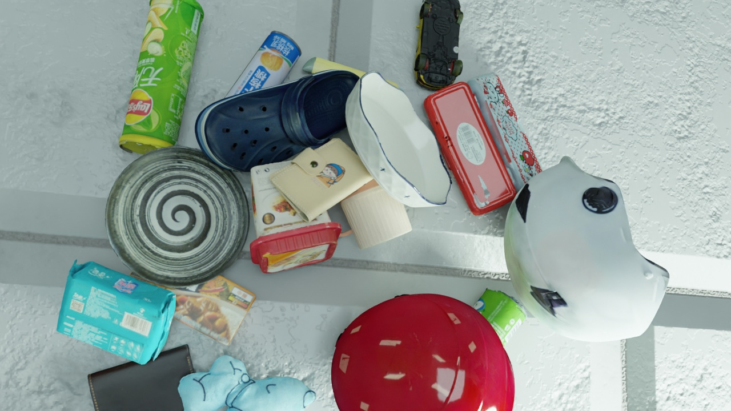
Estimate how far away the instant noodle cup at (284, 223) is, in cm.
69.4
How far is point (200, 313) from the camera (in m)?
0.674
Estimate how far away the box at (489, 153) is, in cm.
80.6
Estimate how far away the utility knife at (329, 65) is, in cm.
78.9
